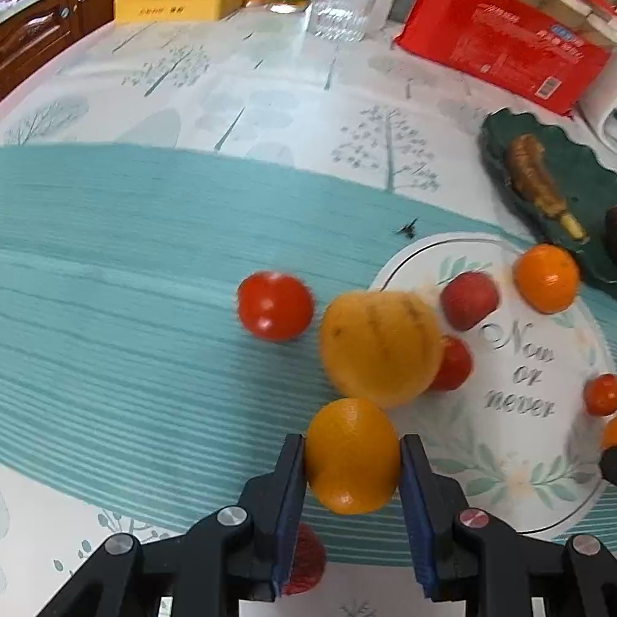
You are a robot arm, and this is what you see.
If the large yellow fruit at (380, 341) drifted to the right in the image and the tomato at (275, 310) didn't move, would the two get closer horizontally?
No
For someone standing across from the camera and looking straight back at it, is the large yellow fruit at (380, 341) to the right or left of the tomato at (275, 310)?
Left
